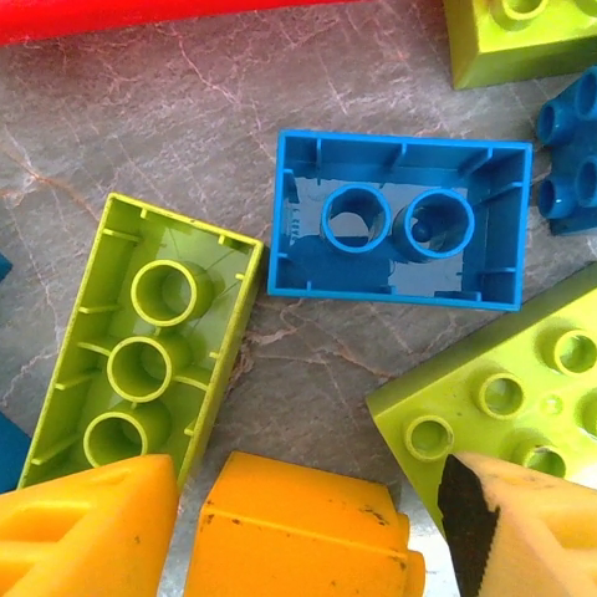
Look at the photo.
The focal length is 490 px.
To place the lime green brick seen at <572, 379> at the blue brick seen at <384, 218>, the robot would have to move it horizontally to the left in the image.
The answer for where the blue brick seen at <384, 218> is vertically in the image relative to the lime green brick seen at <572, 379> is up.
